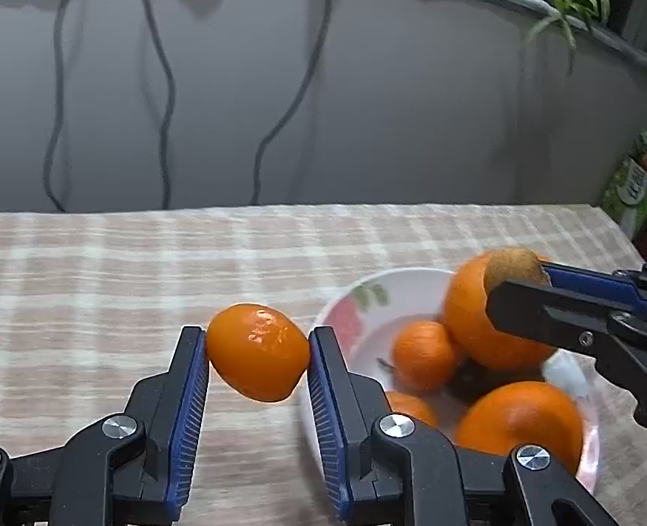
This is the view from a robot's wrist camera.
Please tell me the depth of the spot at x=586, y=339 as seen from the camera.
(A) 0.415 metres (B) 0.123 metres (C) 0.226 metres (D) 0.763 metres
-> (B)
Pick the nearer of the spot at x=78, y=274 and the spot at x=347, y=403.
(A) the spot at x=347, y=403 (B) the spot at x=78, y=274
-> (A)
Ranking the spot at x=489, y=266 and the spot at x=322, y=523 by distance from the camera, which comes out farther?
(A) the spot at x=322, y=523 (B) the spot at x=489, y=266
-> (A)
need distance the spot at x=489, y=266 to the spot at x=322, y=523
(A) 0.055 metres (B) 0.086 metres (C) 0.134 metres
-> (C)
What's the range from the camera to the spot at x=247, y=129?
(A) 0.871 metres (B) 1.576 metres (C) 0.482 metres (D) 0.266 metres
-> (C)
camera to the spot at x=374, y=49 distance pls
(A) 0.995 metres (B) 0.677 metres (C) 0.461 metres
-> (C)
Distance of the spot at x=374, y=49 relative to the spot at x=347, y=403?
(A) 0.457 metres (B) 0.294 metres
-> (A)
How far is the spot at x=247, y=129 to the spot at x=78, y=274?
(A) 0.293 metres (B) 0.147 metres
-> (A)
